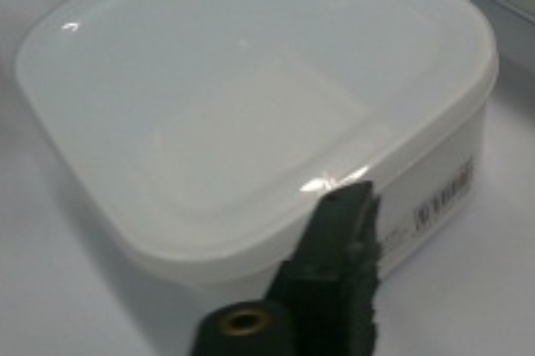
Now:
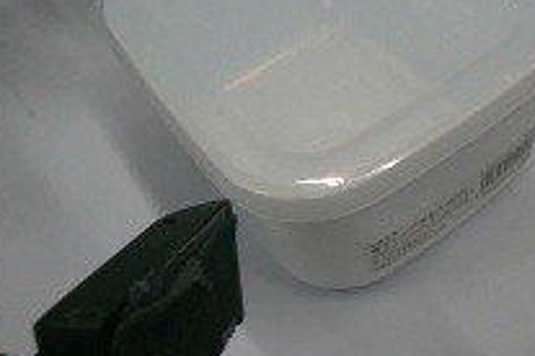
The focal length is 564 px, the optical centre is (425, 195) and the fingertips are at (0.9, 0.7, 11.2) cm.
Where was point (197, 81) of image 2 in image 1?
[113, 142]
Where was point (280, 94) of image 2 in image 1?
[203, 145]
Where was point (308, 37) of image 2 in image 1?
[233, 81]
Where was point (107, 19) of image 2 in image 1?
[20, 82]
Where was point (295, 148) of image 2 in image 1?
[216, 202]
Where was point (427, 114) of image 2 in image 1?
[364, 141]
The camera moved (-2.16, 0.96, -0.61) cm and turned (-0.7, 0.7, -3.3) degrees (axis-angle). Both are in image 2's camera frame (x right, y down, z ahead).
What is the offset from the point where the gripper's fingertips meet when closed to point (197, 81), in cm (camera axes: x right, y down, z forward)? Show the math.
Match in image 1: (113, 142)
Lens distortion: small
Without the rotation = (113, 142) rotated by (0.7, -0.7, 3.3) degrees = (107, 116)
Shift in x = 107 − 197 = -90 px
Pixels from centre = 107 − 425 = -318 px
Depth = (focal length × move right − pixels from centre × move ahead) / shift = (564 × (-2.16) − (-318) × (-0.61)) / (-90) = (-1218.24 − 193.98) / (-90) = -1412.22 / (-90) = 15.7 cm
Right of the camera = (x − centre x) × depth / focal length = (197 − 425) × 15.7 / 564 = -6.3 cm
Down from the camera = (y − centre y) × depth / focal length = (81 − 195) × 15.7 / 564 = -3.2 cm
From the fingertips = (right, down, depth) − fingertips = (-6.3, -3.2, 15.7) − (0.9, 0.7, 11.2) = (-7.2, -3.9, 4.5) cm
Between the fingers? no
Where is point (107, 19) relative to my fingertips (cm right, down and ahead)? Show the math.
Match in image 1: (20, 82)
Lens distortion: small
Without the rotation = (20, 82) rotated by (0.7, -0.7, 3.3) degrees = (16, 50)
Shift in x = 16 − 107 = -91 px
Pixels from centre = 16 − 425 = -409 px
Depth = (focal length × move right − pixels from centre × move ahead) / shift = (564 × (-2.16) − (-409) × (-0.61)) / (-91) = (-1218.24 − 249.49) / (-91) = -1467.73 / (-91) = 16.1 cm
Right of the camera = (x − centre x) × depth / focal length = (107 − 425) × 16.1 / 564 = -9.1 cm
Down from the camera = (y − centre y) × depth / focal length = (19 − 195) × 16.1 / 564 = -5.0 cm
From the fingertips = (right, down, depth) − fingertips = (-9.1, -5.0, 16.1) − (0.9, 0.7, 11.2) = (-10.0, -5.7, 4.9) cm
Between the fingers? no
